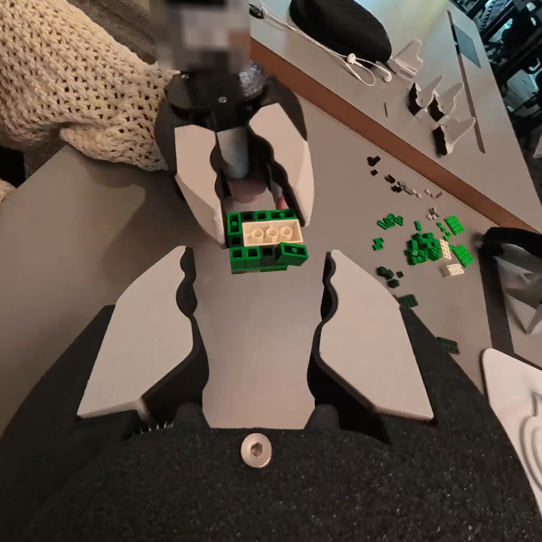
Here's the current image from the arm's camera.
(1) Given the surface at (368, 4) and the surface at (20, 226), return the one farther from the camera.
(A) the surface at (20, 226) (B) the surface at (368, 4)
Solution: B
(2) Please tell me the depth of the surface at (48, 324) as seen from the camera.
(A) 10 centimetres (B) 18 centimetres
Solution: B
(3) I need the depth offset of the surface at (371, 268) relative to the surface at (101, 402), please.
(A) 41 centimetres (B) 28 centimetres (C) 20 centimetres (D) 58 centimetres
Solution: B
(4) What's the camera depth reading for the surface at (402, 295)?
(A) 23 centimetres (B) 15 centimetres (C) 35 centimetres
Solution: C
